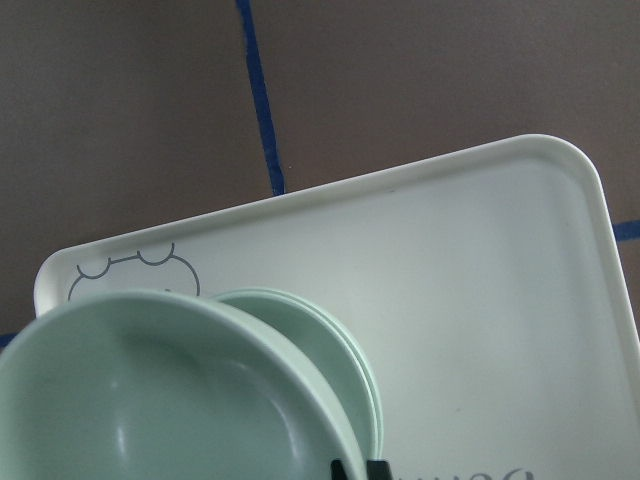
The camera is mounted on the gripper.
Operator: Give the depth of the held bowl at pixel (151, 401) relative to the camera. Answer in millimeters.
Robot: Around 197 millimeters.
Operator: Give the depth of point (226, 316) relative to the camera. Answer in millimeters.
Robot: Around 189 millimeters.
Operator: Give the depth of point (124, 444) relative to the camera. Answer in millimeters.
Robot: Around 198 millimeters.
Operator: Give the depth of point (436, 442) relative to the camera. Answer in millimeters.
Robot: Around 270 millimeters.
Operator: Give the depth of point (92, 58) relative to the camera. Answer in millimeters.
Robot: Around 351 millimeters.
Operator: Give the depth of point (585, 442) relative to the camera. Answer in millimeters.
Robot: Around 249 millimeters.
